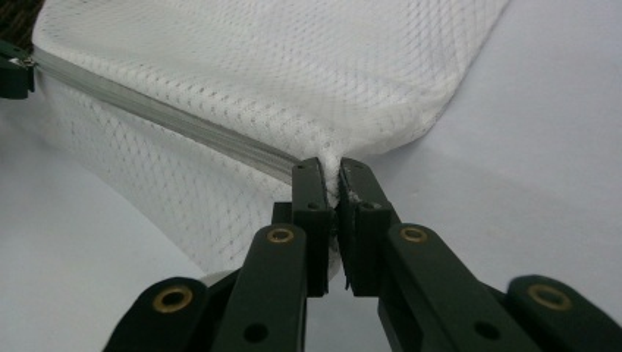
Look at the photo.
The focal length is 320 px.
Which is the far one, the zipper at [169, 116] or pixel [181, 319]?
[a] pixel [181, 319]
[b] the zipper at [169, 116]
[b]
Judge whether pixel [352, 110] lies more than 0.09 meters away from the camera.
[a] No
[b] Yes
[b]
